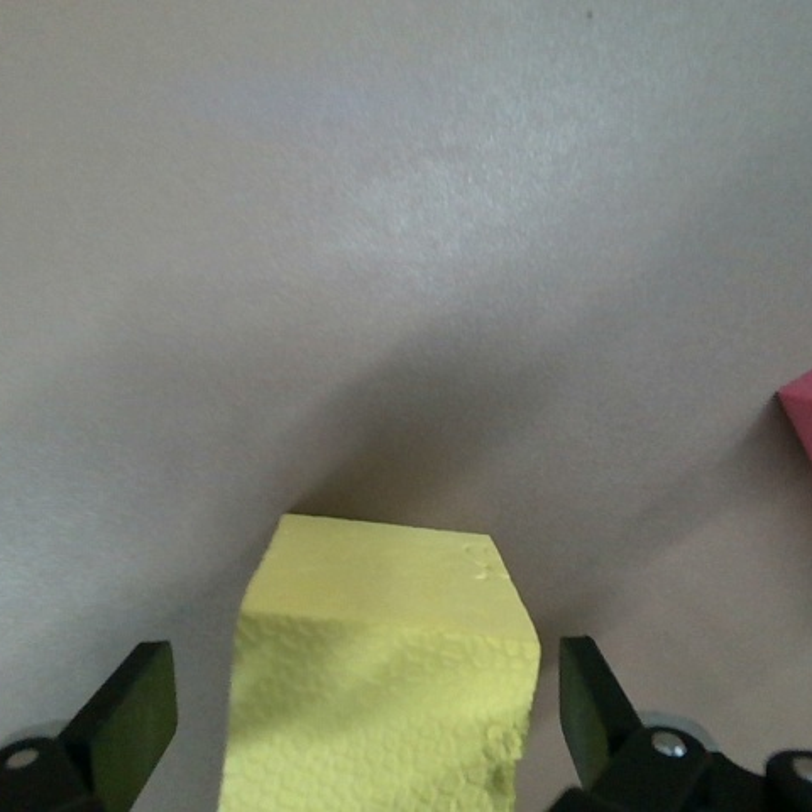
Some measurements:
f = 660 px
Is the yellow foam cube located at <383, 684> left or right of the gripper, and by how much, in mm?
5 mm right
